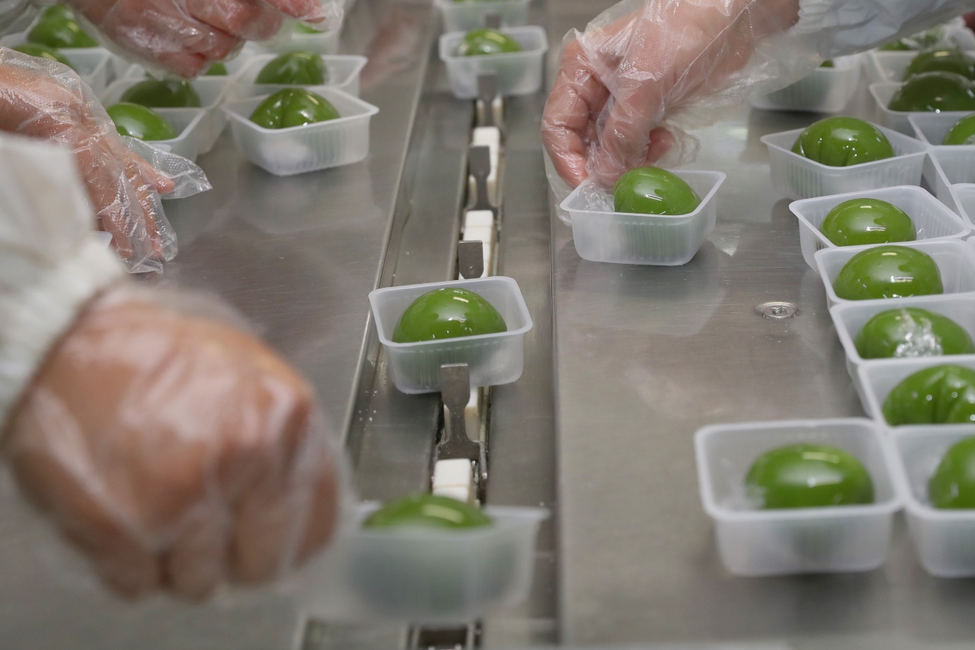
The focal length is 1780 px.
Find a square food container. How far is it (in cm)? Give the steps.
Location: (425, 571)
Edge pixels: (301, 591), (531, 554)
Size in the image = √((531 − 301)² + (591 − 554)²) = 233 px
Real size ≈ 8.3 cm
Distance from the camera = focal length × real size ÷ size in the image = 1780 × 8.3 ÷ 233 = 63.4 cm
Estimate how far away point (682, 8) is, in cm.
91.3
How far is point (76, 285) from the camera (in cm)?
59.5
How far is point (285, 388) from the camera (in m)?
0.593
